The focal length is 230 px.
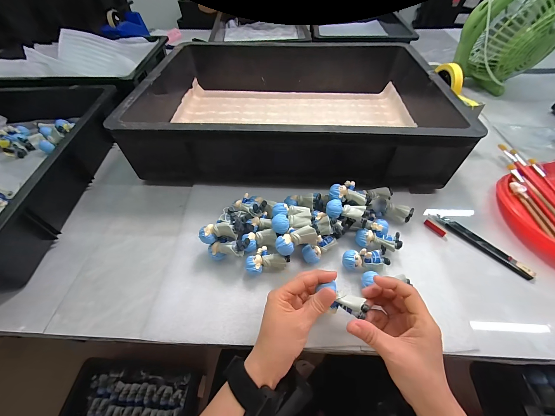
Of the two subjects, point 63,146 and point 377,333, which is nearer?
point 377,333

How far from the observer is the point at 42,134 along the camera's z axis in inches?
20.54

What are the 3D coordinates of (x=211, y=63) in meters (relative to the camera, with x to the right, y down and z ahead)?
(-0.182, -0.398, 0.645)

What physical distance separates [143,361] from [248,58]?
1.062 metres

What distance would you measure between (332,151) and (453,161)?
201 millimetres

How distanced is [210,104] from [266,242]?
0.466m

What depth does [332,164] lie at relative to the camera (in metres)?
0.451

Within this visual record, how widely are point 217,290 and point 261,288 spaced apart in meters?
0.061

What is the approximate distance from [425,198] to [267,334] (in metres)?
0.386

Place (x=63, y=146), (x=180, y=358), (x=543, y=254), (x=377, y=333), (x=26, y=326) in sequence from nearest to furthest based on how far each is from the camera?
(x=377, y=333), (x=26, y=326), (x=543, y=254), (x=63, y=146), (x=180, y=358)

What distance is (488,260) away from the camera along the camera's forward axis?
0.350 m

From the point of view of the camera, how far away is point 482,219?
0.400 meters

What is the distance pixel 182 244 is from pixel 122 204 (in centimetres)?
16.4

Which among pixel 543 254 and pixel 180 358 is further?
pixel 180 358

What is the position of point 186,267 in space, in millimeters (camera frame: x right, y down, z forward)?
(-135, 88, 350)

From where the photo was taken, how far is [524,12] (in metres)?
0.541

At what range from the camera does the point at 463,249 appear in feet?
1.183

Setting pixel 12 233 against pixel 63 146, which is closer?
pixel 12 233

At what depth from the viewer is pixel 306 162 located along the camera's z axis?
46.2 cm

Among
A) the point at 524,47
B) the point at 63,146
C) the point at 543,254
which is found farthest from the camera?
the point at 524,47

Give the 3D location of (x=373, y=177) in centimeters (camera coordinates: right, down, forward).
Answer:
(17.2, -5.5, 42.2)

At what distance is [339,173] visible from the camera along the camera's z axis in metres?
0.451

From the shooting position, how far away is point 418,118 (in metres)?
0.500
